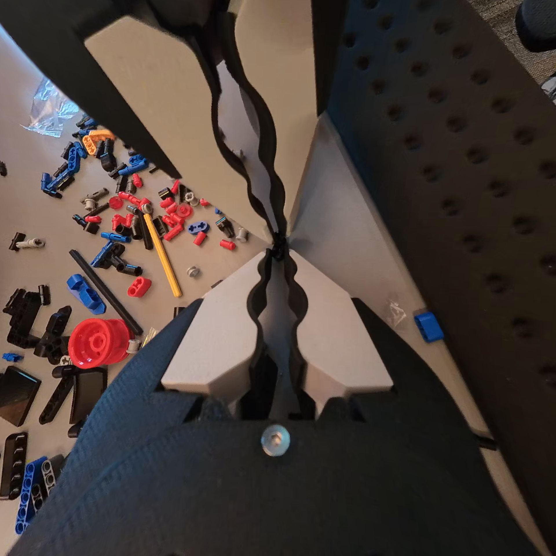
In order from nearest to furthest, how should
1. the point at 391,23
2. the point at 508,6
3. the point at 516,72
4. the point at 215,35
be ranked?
the point at 215,35 → the point at 516,72 → the point at 391,23 → the point at 508,6

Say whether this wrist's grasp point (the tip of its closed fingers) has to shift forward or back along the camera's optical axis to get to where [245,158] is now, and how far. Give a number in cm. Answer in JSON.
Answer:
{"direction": "forward", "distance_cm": 2.3}

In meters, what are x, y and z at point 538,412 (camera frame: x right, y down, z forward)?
(0.111, 0.057, 0.099)

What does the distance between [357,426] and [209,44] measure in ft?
0.471

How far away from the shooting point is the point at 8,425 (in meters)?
0.168

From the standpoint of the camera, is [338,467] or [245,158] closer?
[338,467]

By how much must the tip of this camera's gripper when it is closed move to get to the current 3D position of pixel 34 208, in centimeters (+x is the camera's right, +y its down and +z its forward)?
(-21.4, -4.5, 5.4)

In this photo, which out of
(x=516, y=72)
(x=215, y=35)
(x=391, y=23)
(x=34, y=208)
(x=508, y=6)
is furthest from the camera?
(x=508, y=6)

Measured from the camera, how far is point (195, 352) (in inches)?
2.85

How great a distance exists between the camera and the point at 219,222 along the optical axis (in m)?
0.160

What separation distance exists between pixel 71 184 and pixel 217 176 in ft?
0.635

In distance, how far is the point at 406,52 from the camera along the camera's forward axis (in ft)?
0.469

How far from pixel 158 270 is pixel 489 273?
198 millimetres

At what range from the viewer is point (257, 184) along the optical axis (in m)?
0.168

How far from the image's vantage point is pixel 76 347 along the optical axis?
0.150 m

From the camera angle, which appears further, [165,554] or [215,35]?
[215,35]

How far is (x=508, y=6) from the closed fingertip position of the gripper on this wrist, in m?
1.576

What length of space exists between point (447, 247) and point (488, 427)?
0.295 feet

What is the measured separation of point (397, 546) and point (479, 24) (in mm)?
238

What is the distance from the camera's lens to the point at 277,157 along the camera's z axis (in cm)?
9.7

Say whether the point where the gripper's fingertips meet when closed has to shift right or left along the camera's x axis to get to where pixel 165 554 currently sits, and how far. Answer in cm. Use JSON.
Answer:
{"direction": "left", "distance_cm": 1.8}

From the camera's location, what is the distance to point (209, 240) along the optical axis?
16.7 cm

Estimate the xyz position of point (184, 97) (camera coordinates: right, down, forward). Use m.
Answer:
(-0.029, -0.056, 0.073)

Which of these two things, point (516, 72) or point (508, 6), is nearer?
point (516, 72)

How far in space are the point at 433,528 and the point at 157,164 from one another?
0.116m

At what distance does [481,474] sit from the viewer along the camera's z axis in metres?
0.047

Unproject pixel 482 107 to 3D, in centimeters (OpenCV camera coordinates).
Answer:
(11.2, -9.3, 12.7)
